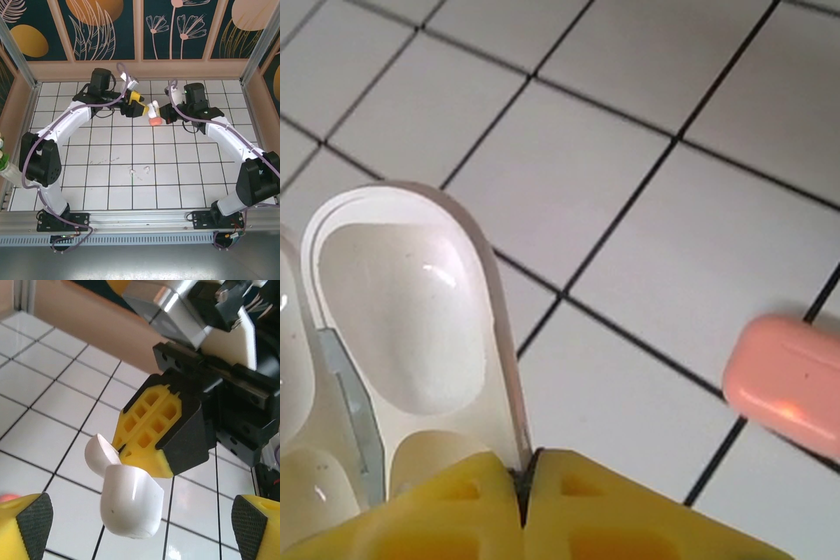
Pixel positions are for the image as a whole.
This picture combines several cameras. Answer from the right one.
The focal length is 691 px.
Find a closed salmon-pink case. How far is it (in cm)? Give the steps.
Pixel: (811, 384)
Edge pixels: (785, 437), (836, 335)
Apparent size = sqrt((836 - 785)^2 + (437 - 335)^2) = 114 px
Real size ≈ 4.4 cm
Depth = focal length * real size / apparent size = 691 * 4.4 / 114 = 26.7 cm
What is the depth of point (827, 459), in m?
0.265
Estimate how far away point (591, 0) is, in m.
0.416
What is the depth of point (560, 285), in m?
0.338
